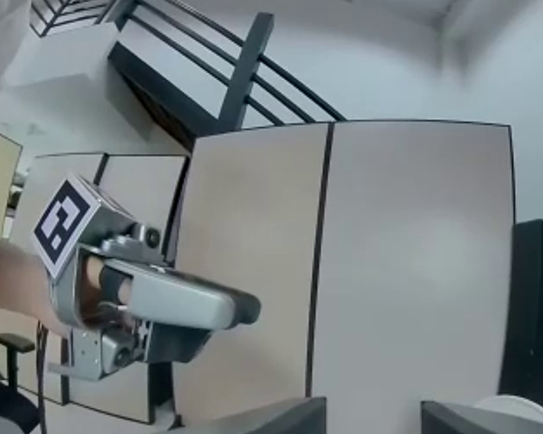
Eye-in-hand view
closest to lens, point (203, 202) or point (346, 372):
Point (346, 372).
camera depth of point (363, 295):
1.051 m.
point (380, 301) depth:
1.007 m.
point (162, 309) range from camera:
0.175 m.
